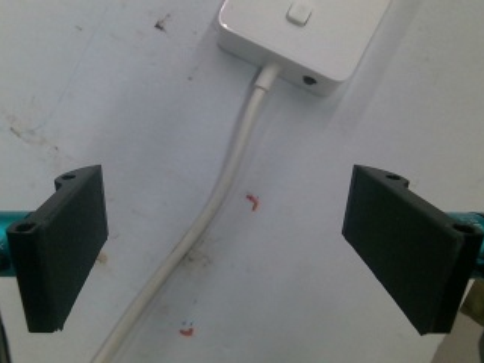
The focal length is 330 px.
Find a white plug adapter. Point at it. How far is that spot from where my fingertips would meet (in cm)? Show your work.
Where the fingertips would meet: pixel (224, 203), depth ≈ 11.4 cm
White plug adapter: pixel (309, 34), depth ≈ 19.0 cm
Ahead = object depth - fingertip depth = 19.0 - 11.4 = 7.6 cm
Right of the fingertips ≈ 5.6 cm
Down from the fingertips ≈ -9.3 cm
Distance = √(ahead² + right² + down²) = √(7.6² + 5.6² + (-9.3)²) = 13.3 cm
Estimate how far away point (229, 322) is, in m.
0.216
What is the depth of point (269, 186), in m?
0.217
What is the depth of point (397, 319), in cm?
20.8
